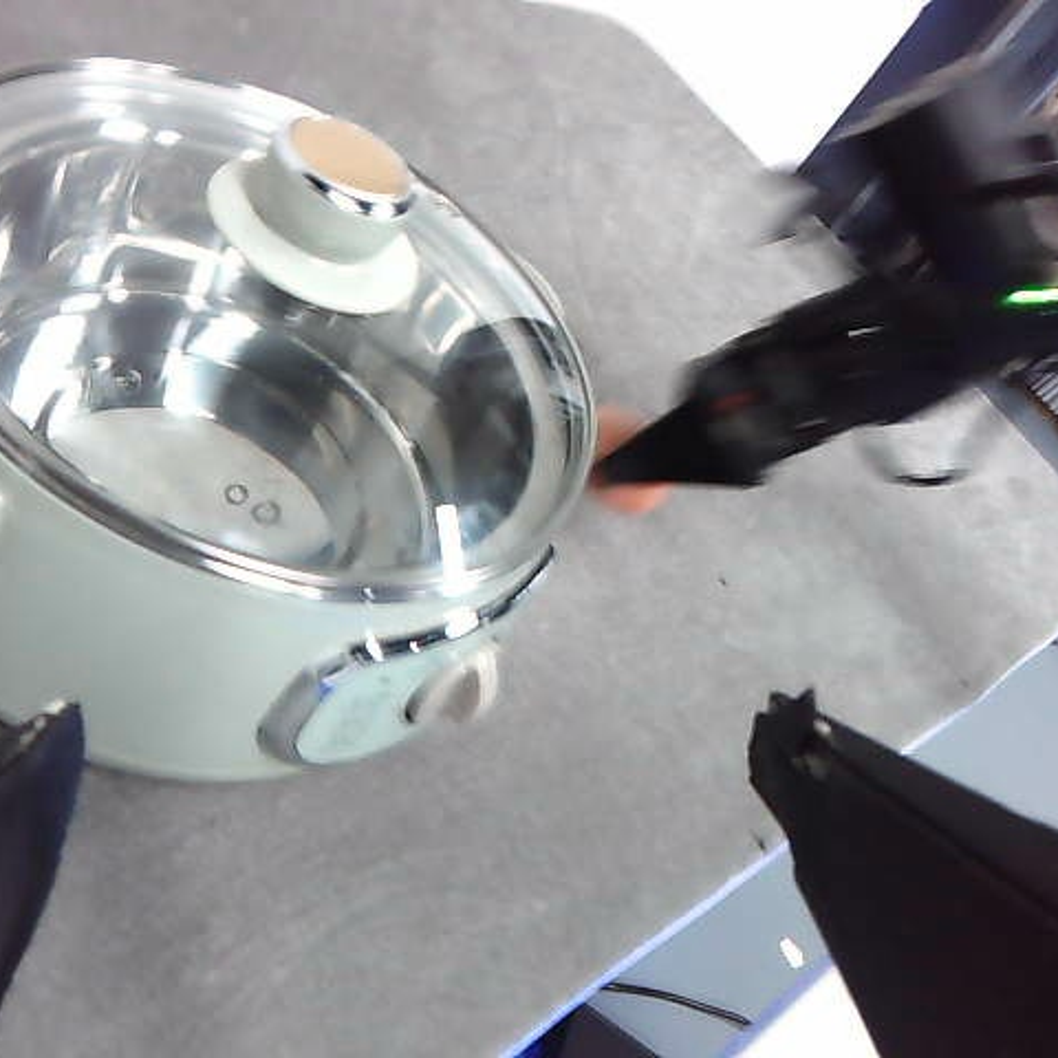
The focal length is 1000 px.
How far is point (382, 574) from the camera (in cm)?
29.0
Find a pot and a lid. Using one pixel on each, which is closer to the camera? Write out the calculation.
Pot: pixel (219, 446), depth: about 45.9 cm
Lid: pixel (190, 292), depth: about 41.3 cm
Depths: 41.3 < 45.9
Closer: lid
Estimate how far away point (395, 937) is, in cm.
36.7
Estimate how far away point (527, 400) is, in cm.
39.4
